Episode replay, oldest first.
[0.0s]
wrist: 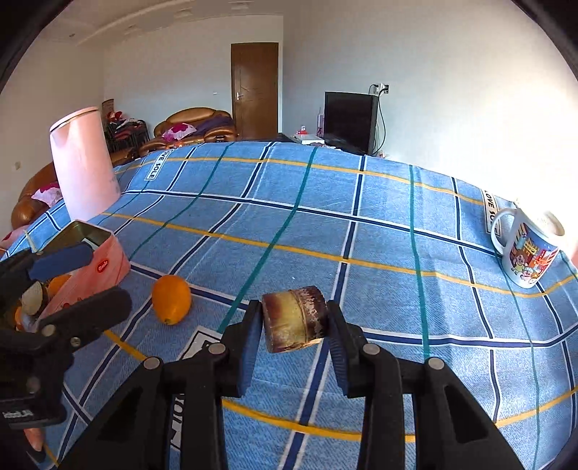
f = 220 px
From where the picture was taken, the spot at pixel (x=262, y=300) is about 4.4 in away.
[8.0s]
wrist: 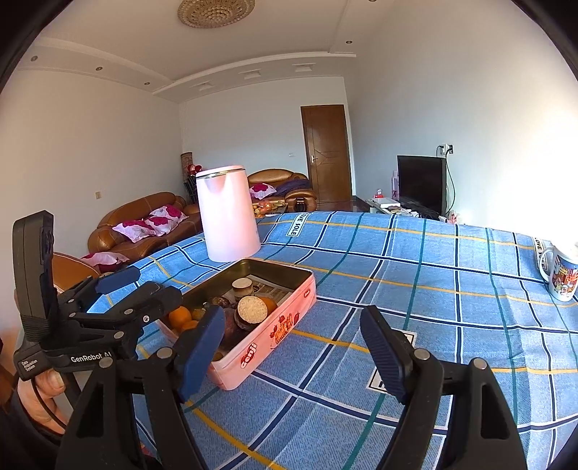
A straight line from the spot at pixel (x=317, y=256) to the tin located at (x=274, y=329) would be 9.7 in long.
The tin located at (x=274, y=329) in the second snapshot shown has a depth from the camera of 9.6 in.
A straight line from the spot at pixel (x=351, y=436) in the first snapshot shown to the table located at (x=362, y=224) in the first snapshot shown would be 8.9 in long.
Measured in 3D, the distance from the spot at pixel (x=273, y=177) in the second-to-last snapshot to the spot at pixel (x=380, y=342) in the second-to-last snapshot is 10.2 in.
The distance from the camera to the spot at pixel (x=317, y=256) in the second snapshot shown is 18.4 in.
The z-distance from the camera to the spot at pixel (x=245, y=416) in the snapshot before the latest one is 4.2 in.
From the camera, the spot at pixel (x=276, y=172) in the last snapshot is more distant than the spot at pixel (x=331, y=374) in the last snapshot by 145.8 in.
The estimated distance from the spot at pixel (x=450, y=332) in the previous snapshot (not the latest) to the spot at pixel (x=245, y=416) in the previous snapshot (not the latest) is 6.6 in.
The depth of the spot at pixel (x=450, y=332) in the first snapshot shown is 5.5 in.
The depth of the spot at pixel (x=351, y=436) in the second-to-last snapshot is 3.7 in.
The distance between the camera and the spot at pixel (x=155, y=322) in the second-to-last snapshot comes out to 6.0 in.
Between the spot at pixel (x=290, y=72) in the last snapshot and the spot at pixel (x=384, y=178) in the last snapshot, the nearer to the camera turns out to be the spot at pixel (x=384, y=178) in the last snapshot.
